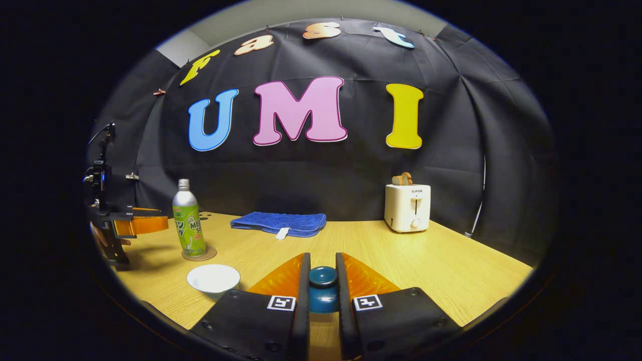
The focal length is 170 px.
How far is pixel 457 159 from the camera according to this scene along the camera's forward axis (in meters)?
0.528

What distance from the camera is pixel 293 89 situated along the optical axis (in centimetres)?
54.8

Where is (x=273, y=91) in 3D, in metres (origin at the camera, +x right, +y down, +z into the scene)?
(-0.205, -0.450, 0.550)

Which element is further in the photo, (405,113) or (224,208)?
(224,208)

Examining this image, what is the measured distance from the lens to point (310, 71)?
526 mm

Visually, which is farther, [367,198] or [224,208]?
[224,208]

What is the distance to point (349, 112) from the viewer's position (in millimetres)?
559

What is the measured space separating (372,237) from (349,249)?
4.49 inches

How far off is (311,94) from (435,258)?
0.731m

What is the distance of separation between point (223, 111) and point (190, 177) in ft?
1.459

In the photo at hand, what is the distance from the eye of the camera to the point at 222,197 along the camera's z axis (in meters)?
0.696

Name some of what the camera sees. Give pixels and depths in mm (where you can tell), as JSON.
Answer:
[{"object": "dark teal lid", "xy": [322, 281], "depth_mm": 98}, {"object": "wooden table", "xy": [451, 265]}, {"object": "folded blue towel", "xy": [278, 222], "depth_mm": 596}, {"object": "white toaster", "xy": [407, 207], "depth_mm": 439}, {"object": "white teacup", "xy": [213, 278]}]

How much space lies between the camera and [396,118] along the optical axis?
0.541 m

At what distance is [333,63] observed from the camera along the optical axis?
511 millimetres

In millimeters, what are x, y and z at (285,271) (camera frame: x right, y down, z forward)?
(-29, 77, 107)

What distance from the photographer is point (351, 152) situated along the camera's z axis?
60.4 cm

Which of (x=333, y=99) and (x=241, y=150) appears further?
(x=241, y=150)

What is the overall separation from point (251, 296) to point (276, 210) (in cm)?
66.2
